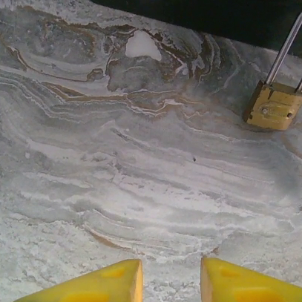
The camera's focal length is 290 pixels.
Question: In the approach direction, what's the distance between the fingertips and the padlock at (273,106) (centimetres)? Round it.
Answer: 10 cm

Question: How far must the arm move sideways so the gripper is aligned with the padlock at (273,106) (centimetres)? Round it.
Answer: 6 cm right

